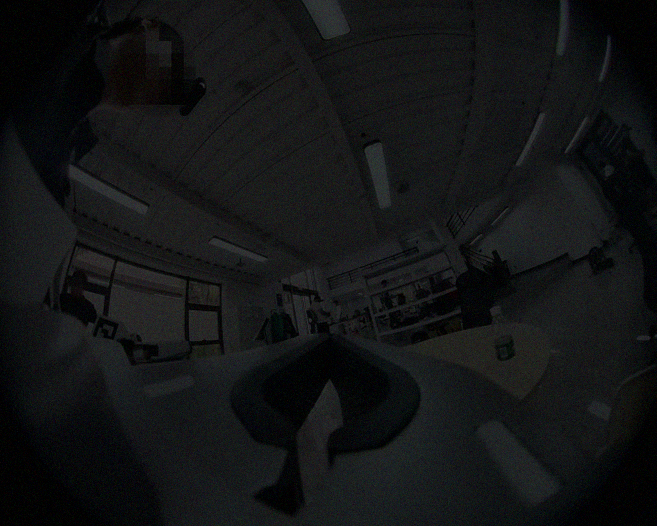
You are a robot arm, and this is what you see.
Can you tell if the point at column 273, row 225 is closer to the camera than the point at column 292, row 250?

yes

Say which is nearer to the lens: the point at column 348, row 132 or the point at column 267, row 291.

Measured from the camera, the closer of the point at column 348, row 132 and the point at column 267, row 291 is the point at column 348, row 132.

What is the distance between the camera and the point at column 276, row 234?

From the lens, the point at column 276, row 234 is about 2.96 m away.

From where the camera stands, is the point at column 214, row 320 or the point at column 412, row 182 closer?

Between the point at column 214, row 320 and the point at column 412, row 182, the one that comes first in depth is the point at column 412, row 182.

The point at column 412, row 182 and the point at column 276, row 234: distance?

distance from the point at column 412, row 182 to the point at column 276, row 234 is roughly 2.74 m

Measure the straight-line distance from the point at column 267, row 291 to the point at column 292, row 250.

The distance separating the point at column 267, row 291 and the point at column 292, row 250 is roughly 2.44 m.

